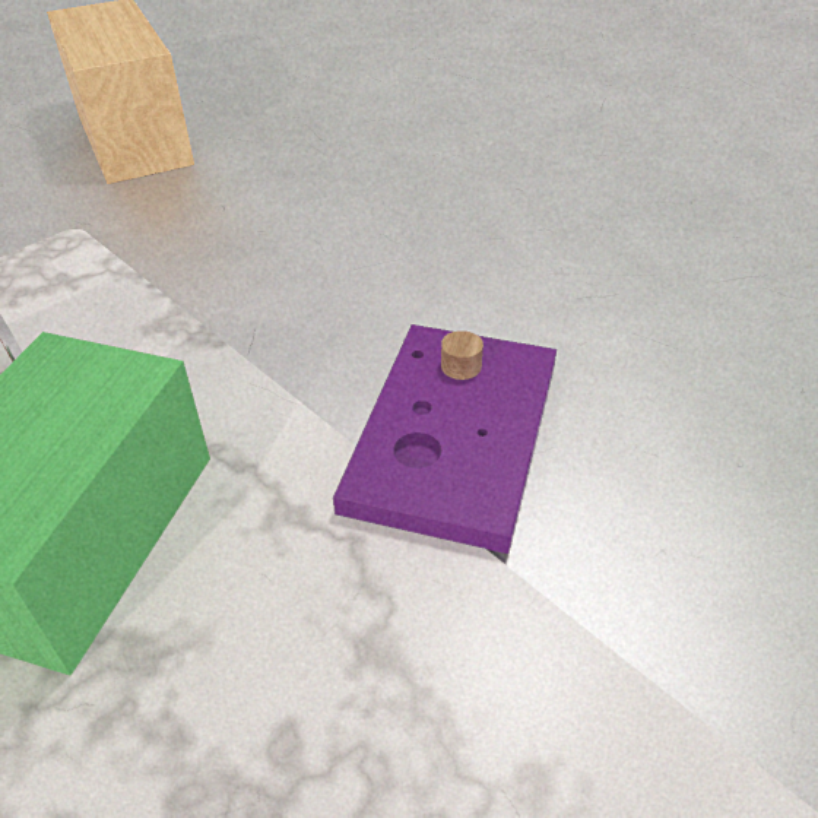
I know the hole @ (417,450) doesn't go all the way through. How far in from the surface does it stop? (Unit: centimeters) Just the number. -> 0.5
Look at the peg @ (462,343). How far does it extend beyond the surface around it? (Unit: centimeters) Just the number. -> 1.2
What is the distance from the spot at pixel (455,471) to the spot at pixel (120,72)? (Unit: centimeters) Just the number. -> 30.1
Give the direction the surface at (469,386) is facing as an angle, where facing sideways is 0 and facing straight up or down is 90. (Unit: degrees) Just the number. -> 88
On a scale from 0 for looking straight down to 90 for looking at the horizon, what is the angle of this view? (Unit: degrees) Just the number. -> 45
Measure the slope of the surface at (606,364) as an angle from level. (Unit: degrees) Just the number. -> 0
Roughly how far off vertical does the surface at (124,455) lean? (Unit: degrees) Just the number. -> 0
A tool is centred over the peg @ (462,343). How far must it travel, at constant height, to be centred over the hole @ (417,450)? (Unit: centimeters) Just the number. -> 5.1
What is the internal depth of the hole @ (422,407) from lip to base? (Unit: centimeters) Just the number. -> 0.3
